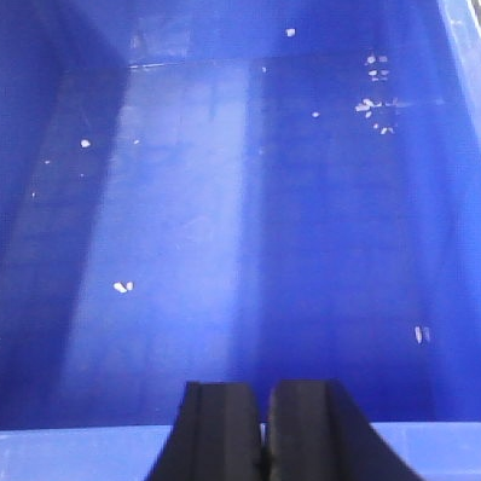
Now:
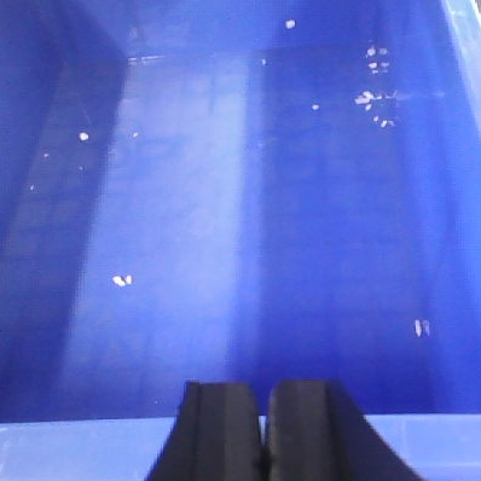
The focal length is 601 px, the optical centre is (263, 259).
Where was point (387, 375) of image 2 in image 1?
[387, 382]
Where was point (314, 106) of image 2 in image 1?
[315, 114]
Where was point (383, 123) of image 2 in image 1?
[383, 131]
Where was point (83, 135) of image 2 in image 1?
[85, 143]
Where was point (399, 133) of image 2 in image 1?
[399, 140]
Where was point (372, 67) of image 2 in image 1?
[372, 74]
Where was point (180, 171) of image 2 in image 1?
[181, 178]
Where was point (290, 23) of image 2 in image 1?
[290, 32]
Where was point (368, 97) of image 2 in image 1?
[367, 104]
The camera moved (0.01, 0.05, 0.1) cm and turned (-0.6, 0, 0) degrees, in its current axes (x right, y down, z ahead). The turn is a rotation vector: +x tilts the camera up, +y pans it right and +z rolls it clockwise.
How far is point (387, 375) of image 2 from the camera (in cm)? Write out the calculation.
Match in image 1: (387, 382)
Lens distortion: small
Corrected for the turn = (387, 382) rotated by (0.6, 0, 0) degrees = (387, 375)
Disparity in x = 387 − 387 = 0 px, too small to triangulate
Depth ≈ 37.6 cm
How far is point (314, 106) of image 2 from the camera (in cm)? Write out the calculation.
Match in image 1: (315, 114)
Lens distortion: small
Corrected for the turn = (315, 114) rotated by (0.6, 0, 0) degrees = (315, 107)
Disparity in x = 315 − 314 = 1 px, too small to triangulate
Depth ≈ 53.7 cm
